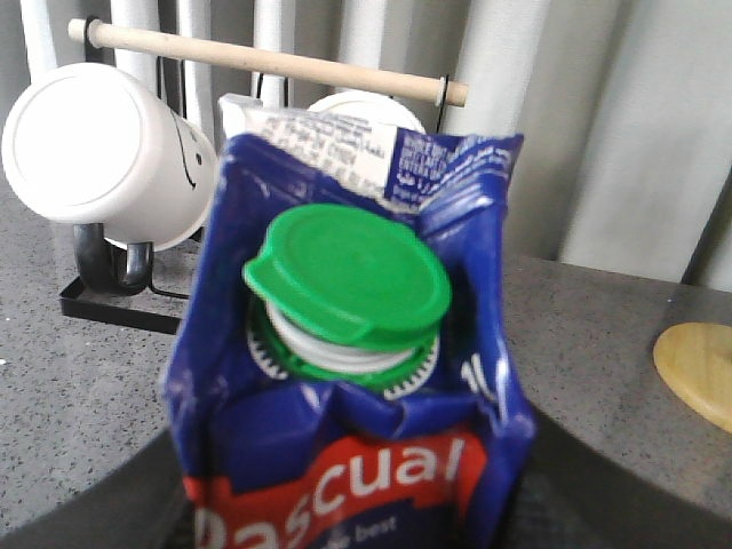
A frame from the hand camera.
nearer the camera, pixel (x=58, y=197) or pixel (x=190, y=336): Pixel (x=190, y=336).
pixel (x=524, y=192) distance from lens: 536 mm.
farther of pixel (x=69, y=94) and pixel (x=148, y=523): Pixel (x=69, y=94).
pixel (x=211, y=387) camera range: 70 mm.
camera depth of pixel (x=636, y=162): 484 mm.
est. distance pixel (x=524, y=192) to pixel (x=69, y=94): 392 mm.
